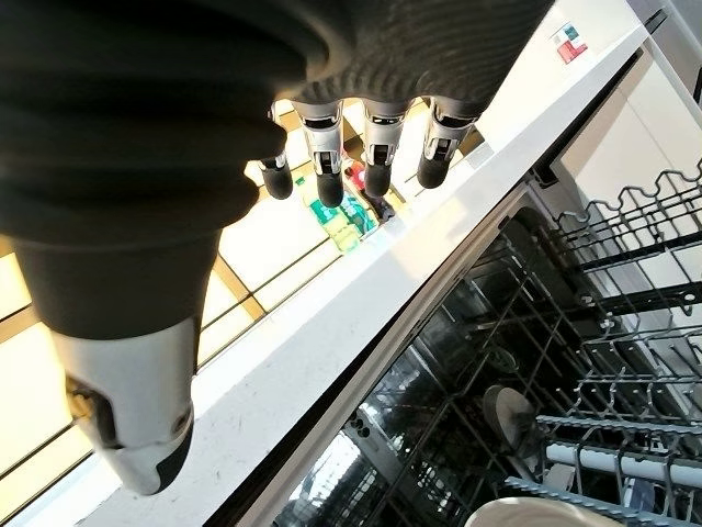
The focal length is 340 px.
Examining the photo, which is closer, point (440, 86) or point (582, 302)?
point (440, 86)

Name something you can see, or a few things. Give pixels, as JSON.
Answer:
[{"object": "small red-and-green sticker", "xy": [570, 42]}]

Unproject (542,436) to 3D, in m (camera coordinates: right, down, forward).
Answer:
(0.215, 0.161, 0.359)

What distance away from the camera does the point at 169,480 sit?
0.287 ft

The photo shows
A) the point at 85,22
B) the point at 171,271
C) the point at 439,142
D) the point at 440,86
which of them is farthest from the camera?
the point at 439,142

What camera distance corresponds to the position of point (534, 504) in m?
0.173

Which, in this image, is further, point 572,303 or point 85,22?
point 572,303

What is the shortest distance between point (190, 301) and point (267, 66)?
4.1cm

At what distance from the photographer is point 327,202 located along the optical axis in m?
0.198

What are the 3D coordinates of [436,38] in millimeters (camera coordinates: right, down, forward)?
(19, -46, 67)

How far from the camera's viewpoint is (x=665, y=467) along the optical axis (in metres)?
0.263

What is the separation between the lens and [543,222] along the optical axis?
0.507 metres

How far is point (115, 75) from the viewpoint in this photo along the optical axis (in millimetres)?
41

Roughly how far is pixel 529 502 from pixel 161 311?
201 millimetres

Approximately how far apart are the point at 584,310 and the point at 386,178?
48.2 cm

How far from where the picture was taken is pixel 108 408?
6.6 centimetres

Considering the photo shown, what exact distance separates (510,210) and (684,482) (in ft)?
1.144

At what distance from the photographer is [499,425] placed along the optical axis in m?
0.361
